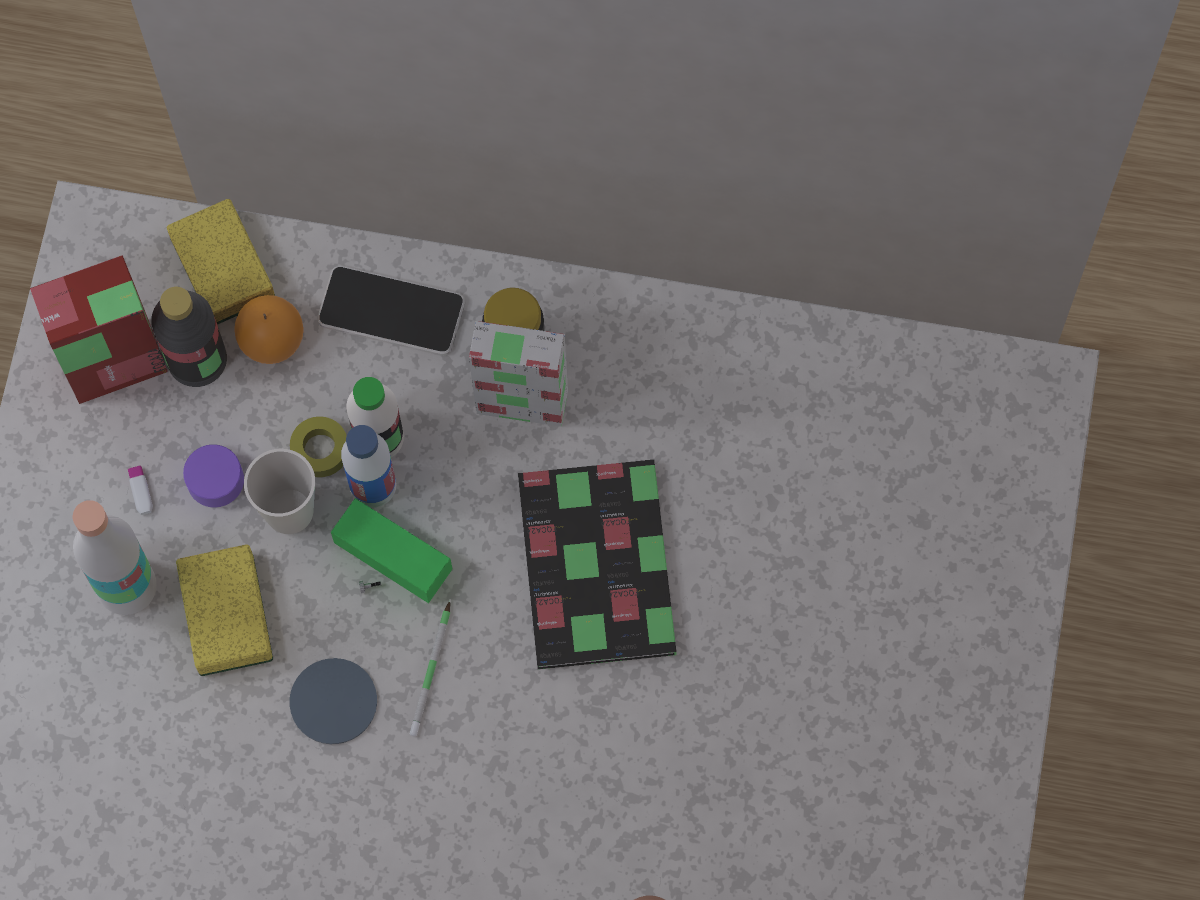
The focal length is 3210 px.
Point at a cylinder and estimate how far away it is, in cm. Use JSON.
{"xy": [213, 475], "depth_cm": 318.4}
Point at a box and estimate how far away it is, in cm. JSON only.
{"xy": [519, 373], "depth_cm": 309.6}
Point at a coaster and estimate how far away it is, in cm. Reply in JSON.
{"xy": [333, 701], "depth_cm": 313.5}
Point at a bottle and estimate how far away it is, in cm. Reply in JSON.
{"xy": [376, 411], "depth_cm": 310.9}
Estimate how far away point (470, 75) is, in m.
3.580
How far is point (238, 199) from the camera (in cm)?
405.8
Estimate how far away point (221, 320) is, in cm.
326.2
